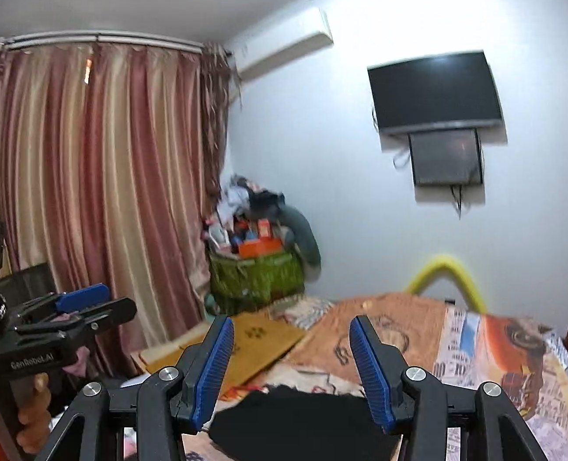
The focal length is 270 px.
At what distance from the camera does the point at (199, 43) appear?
194.2 cm

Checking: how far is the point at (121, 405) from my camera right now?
5.9 cm

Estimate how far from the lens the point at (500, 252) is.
111.8 cm

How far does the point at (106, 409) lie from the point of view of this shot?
5.4 cm

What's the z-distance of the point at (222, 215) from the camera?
204.3 cm

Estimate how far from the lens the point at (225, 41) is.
200.3 cm

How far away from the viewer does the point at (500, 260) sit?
112.4 cm

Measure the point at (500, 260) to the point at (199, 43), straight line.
281.0 cm

